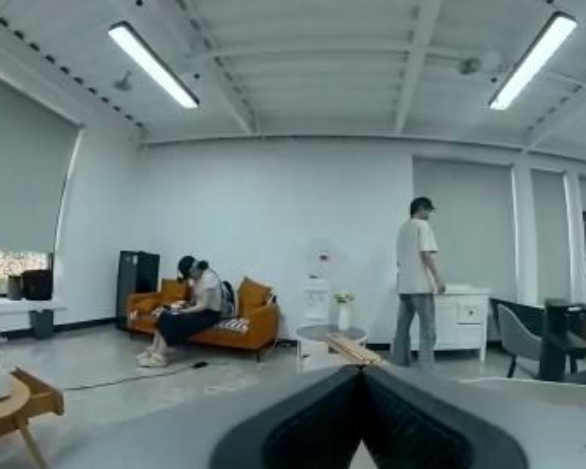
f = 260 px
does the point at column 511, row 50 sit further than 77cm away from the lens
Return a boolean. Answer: true
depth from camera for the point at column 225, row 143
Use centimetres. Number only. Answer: 354
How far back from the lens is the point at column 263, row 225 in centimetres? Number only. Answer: 325
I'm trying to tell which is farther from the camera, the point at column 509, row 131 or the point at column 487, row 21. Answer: point at column 509, row 131
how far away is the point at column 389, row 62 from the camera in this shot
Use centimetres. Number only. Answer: 197
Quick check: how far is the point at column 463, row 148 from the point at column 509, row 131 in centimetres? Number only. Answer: 70
